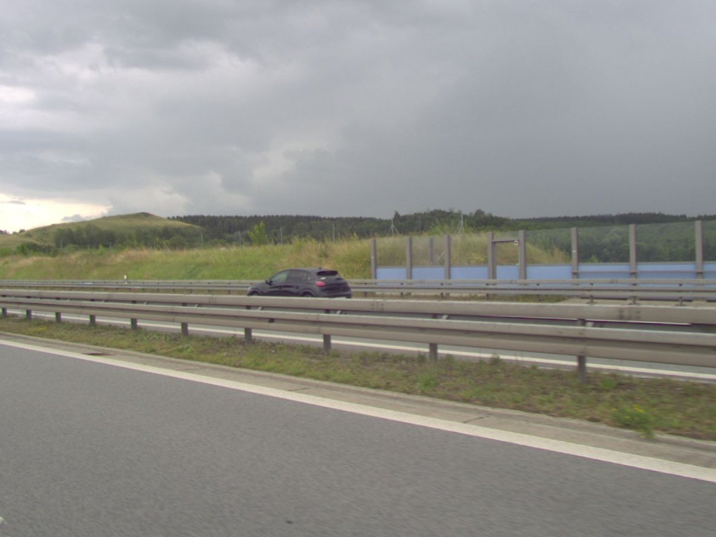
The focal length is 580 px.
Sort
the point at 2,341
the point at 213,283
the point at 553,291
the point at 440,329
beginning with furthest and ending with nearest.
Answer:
1. the point at 213,283
2. the point at 553,291
3. the point at 2,341
4. the point at 440,329

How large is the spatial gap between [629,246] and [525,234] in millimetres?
3758

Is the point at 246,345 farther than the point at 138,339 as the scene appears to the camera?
No

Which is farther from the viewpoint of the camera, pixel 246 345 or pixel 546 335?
pixel 246 345

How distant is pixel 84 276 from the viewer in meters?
51.6

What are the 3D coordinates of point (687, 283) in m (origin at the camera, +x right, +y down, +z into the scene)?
(10.01, 0.43, 18.10)

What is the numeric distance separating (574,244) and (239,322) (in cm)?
1507

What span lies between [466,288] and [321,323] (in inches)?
571

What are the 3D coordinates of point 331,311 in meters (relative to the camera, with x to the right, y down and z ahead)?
(-0.41, 0.65, 9.14)

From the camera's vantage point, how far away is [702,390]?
5982 mm

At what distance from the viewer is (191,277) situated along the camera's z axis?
39.8m

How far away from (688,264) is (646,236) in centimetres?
153

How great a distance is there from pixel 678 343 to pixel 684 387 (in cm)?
62

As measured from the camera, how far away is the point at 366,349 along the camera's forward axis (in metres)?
10.2

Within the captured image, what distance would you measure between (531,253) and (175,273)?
2617cm

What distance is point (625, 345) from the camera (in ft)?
20.1

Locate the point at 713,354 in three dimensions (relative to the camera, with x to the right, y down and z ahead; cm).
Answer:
(333, 78, 556)

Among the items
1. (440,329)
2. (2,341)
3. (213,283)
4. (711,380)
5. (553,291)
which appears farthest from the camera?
(213,283)

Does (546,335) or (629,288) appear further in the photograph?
(629,288)

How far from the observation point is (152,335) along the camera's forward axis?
12532mm

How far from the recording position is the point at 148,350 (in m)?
11.1

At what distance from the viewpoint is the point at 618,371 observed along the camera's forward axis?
7001 mm

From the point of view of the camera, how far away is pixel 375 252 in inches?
1077
